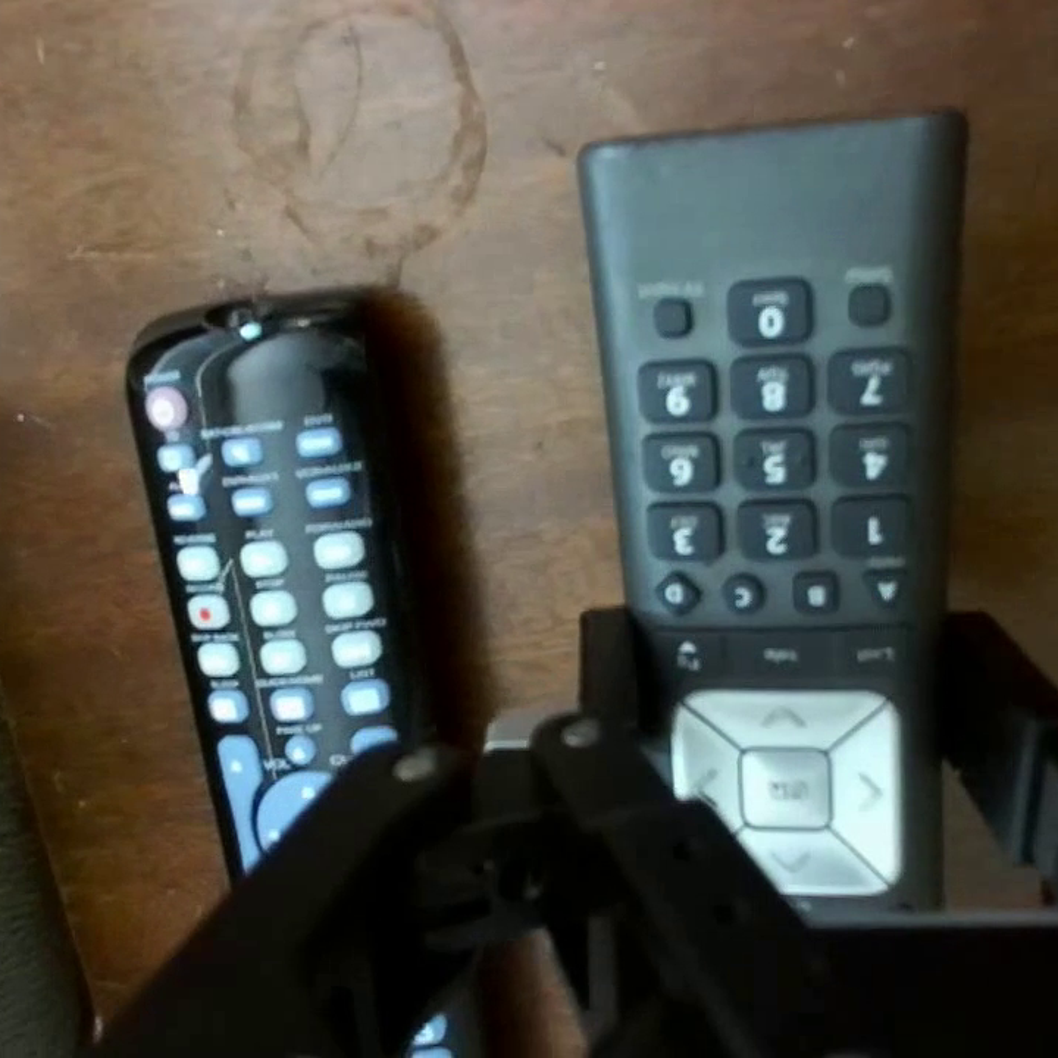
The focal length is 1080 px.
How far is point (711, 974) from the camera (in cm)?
7.9
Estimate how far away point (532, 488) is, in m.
0.23
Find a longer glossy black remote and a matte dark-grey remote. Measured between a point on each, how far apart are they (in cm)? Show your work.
Longer glossy black remote: pixel (281, 559), depth ≈ 20.8 cm
Matte dark-grey remote: pixel (782, 413), depth ≈ 14.7 cm
Offset across the image ≈ 8.9 cm
Depth offset = 20.8 - 14.7 = 6.1 cm
Distance = √(offset across the image² + depth offset²) = √(8.9² + 6.1²) = 10.8 cm
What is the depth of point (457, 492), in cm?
22.9
